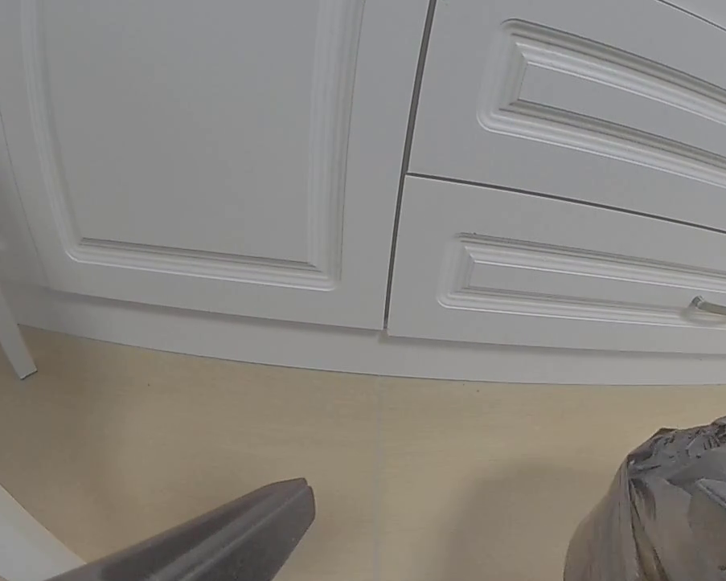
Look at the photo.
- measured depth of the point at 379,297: 16.6 in
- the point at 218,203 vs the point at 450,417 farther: the point at 450,417
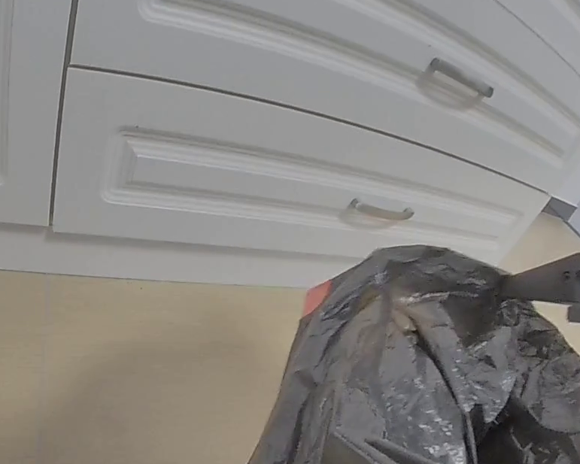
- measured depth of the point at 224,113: 14.1 in
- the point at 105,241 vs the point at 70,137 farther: the point at 105,241
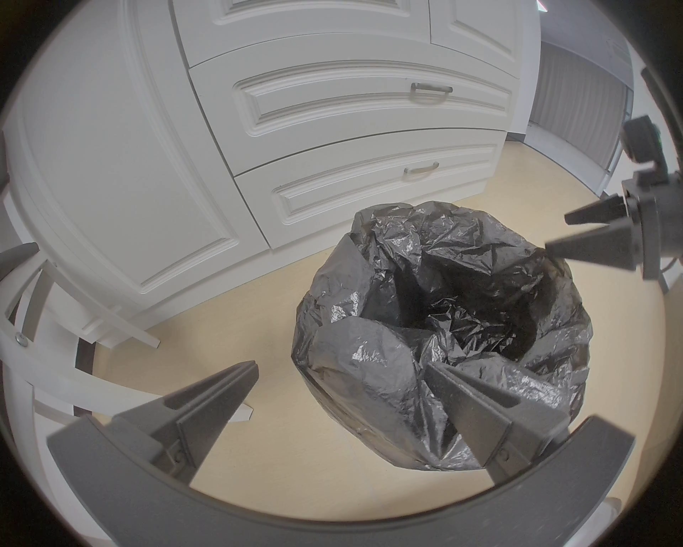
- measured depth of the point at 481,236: 6.6 in
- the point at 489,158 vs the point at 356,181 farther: the point at 489,158
